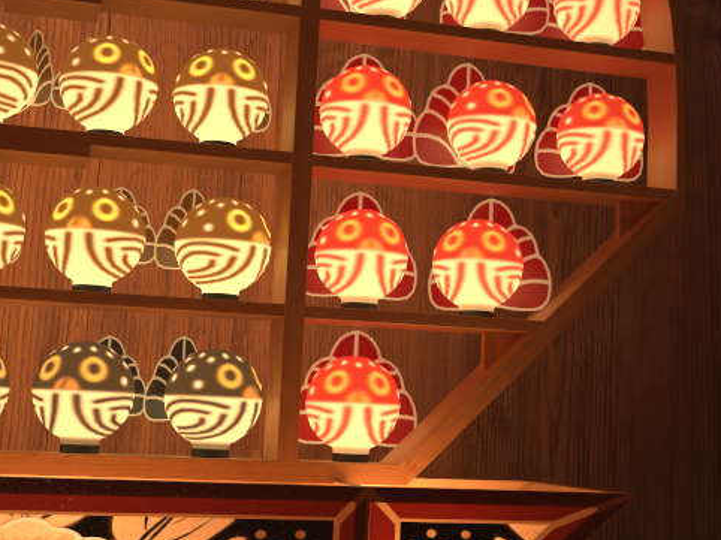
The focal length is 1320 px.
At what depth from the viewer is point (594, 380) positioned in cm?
267

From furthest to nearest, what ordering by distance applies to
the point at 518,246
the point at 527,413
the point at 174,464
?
the point at 527,413 > the point at 518,246 > the point at 174,464

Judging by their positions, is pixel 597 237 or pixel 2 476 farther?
pixel 597 237

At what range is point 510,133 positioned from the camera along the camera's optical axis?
1.99m

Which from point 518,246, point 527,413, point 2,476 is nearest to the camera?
point 2,476

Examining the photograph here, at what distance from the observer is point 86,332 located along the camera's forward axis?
7.95 ft

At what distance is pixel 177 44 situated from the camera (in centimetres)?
252

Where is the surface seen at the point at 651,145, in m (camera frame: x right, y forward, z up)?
(0.48, 2.16, 0.20)

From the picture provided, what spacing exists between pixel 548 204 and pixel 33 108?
103cm

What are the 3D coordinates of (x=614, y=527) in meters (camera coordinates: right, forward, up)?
(0.51, 2.65, -0.51)

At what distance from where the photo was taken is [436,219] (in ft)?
8.59

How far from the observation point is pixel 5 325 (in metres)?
2.39

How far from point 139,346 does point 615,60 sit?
3.30 ft

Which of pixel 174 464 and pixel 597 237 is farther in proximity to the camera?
pixel 597 237

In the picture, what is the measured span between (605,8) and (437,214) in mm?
681

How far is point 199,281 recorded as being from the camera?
189 centimetres

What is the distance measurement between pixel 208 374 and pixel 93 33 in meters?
0.92

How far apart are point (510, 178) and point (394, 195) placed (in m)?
0.63

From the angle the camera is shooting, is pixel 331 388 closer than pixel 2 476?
No

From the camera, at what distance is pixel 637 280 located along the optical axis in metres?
2.72

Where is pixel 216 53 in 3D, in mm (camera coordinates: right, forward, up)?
(-208, 1907, 314)

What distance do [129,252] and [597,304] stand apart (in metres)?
1.17

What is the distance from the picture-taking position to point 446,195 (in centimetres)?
263
